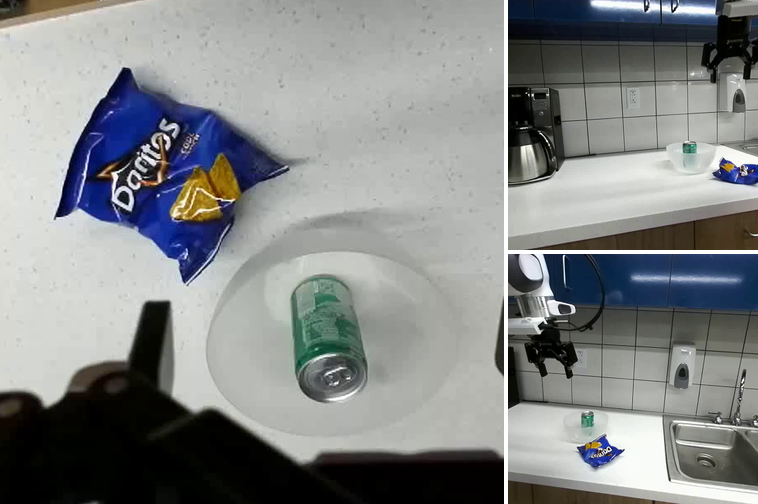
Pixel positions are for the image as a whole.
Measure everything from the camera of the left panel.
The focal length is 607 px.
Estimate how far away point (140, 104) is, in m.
0.439
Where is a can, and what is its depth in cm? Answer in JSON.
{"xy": [328, 322], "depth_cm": 48.8}
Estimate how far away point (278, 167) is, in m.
0.469
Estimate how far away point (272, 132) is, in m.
0.476
